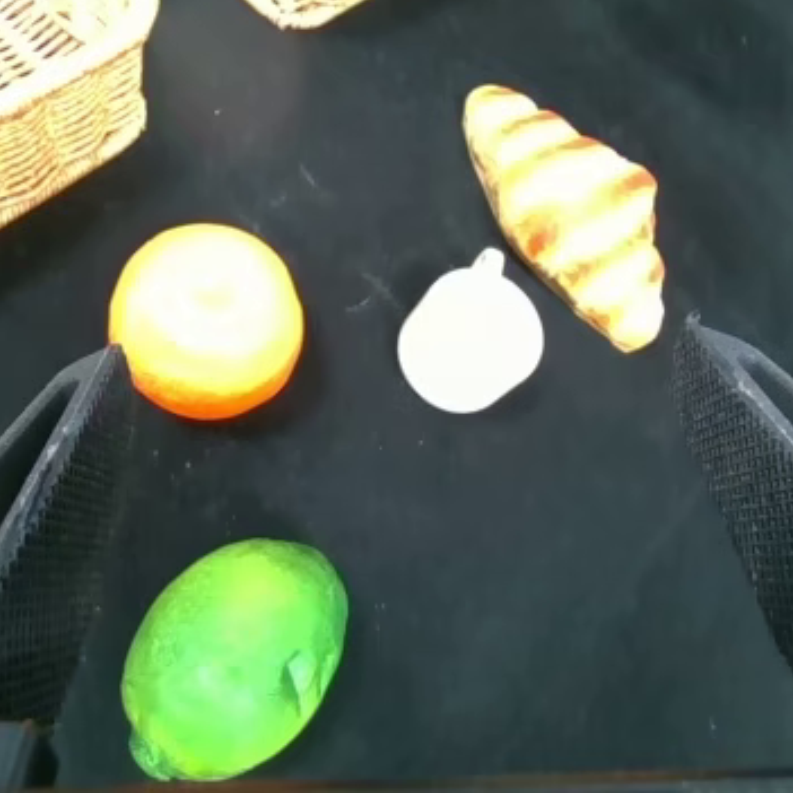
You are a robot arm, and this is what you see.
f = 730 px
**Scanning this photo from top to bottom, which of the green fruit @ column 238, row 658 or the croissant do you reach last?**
the green fruit

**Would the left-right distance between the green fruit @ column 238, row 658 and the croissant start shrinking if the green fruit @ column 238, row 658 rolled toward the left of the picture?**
no

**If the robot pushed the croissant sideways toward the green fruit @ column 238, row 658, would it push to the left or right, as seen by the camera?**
left

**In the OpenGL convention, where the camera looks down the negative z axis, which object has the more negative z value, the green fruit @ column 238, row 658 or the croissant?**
the croissant

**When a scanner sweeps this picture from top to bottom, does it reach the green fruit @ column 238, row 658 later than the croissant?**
yes

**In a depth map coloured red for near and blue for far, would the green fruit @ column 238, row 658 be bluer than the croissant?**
no

